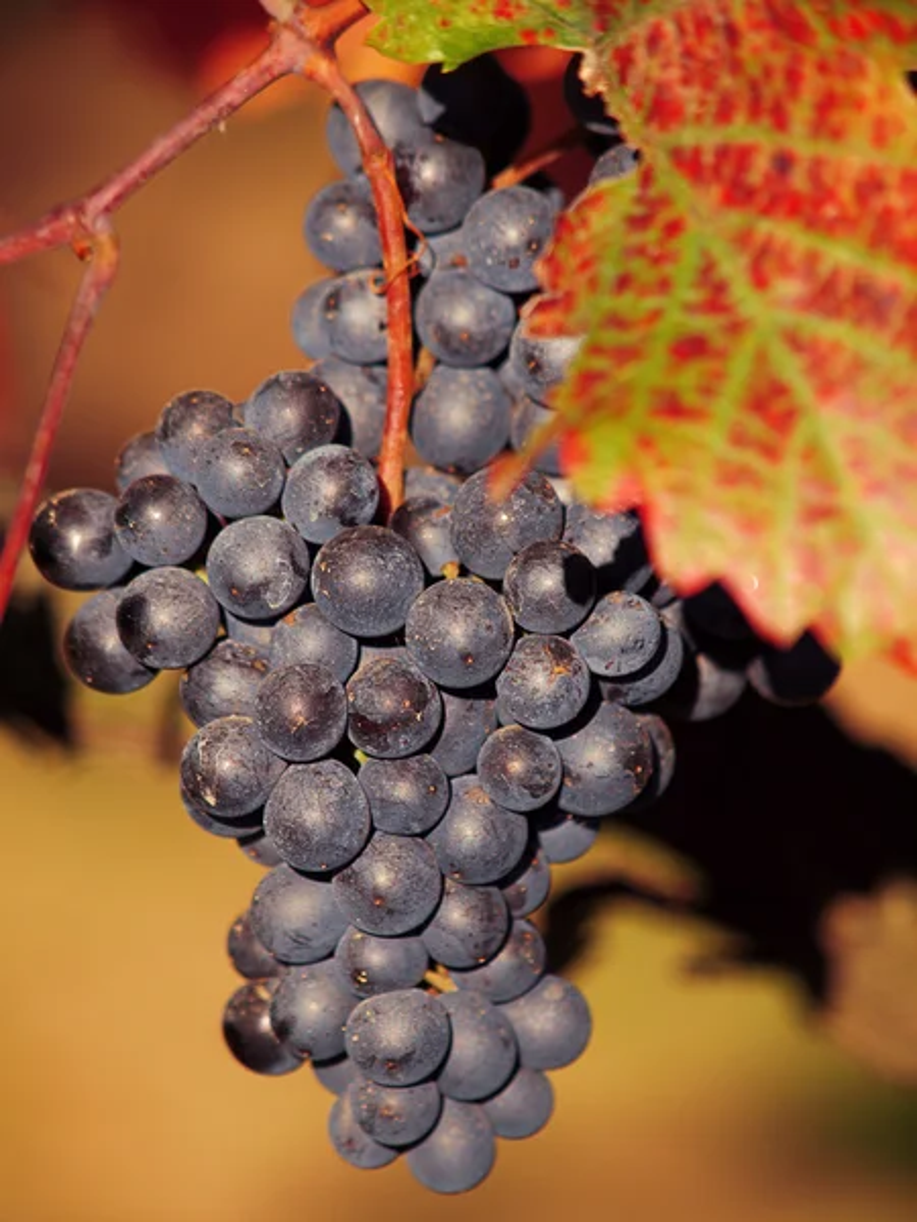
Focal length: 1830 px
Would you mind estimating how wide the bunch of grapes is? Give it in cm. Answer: 9.8 cm
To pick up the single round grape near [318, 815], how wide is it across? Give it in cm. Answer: 1.4 cm
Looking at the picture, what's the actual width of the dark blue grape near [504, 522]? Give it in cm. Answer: 1.5 cm
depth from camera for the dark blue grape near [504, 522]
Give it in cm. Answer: 24.2 cm
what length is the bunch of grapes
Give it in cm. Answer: 15.2 cm
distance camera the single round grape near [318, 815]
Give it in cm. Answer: 24.0 cm
